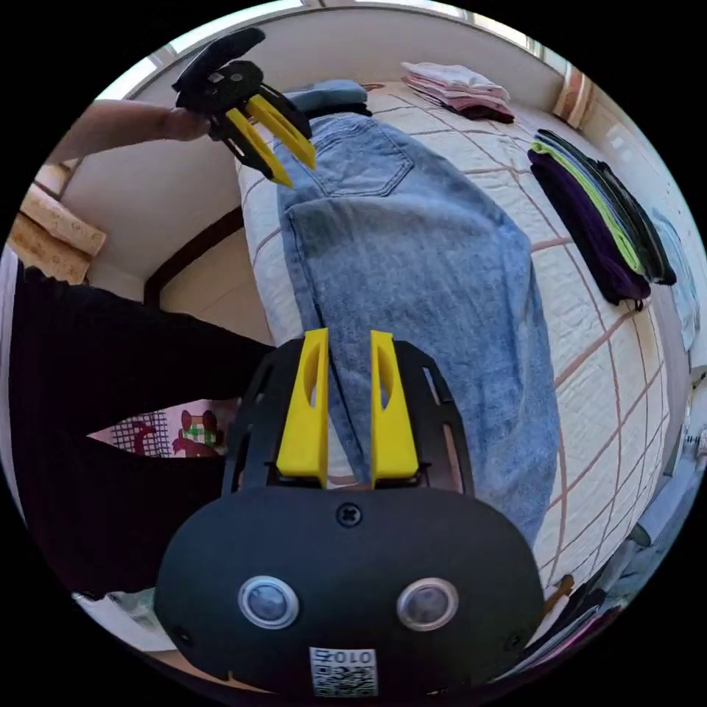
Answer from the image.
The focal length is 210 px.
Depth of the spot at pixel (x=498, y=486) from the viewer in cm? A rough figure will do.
19 centimeters
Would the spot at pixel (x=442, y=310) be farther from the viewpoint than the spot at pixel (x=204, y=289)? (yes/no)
no
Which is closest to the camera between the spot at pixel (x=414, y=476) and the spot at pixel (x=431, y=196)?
the spot at pixel (x=414, y=476)
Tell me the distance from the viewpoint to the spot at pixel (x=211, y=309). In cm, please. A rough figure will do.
101 centimeters
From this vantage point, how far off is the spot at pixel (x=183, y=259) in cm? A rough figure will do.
103 centimeters
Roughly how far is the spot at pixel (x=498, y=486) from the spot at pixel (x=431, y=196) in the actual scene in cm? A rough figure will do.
39 centimeters
